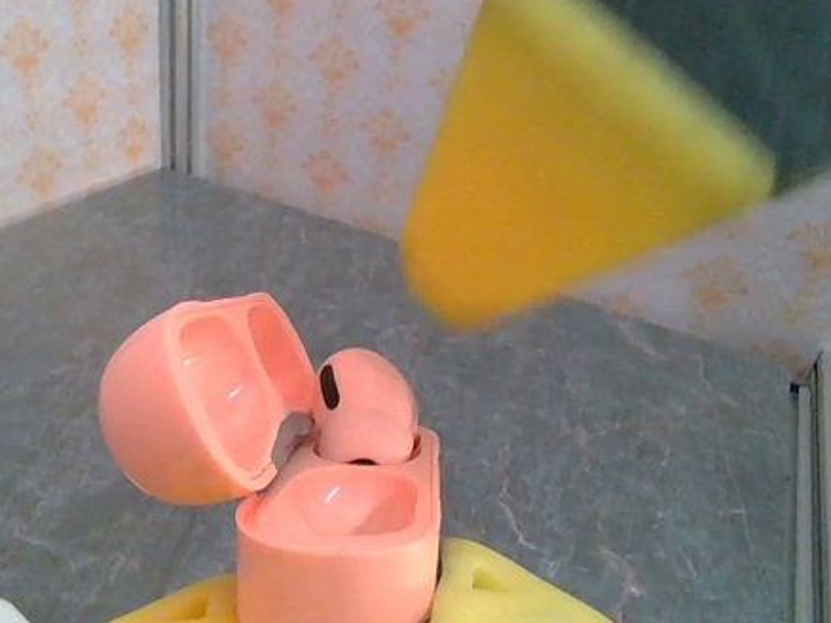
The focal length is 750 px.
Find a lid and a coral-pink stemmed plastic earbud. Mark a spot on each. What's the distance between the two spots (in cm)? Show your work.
Lid: at (219, 359), depth ≈ 9.0 cm
Coral-pink stemmed plastic earbud: at (365, 415), depth ≈ 10.3 cm
Gap across the image ≈ 2.0 cm
Depth gap = 10.3 - 9.0 = 1.3 cm
Distance = √(gap across the image² + depth gap²) = √(2.0² + 1.3²) = 2.4 cm
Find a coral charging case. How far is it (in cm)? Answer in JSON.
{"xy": [357, 559], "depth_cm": 6.8}
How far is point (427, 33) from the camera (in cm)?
73.8
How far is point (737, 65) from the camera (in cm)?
6.8
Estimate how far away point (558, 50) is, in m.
0.073
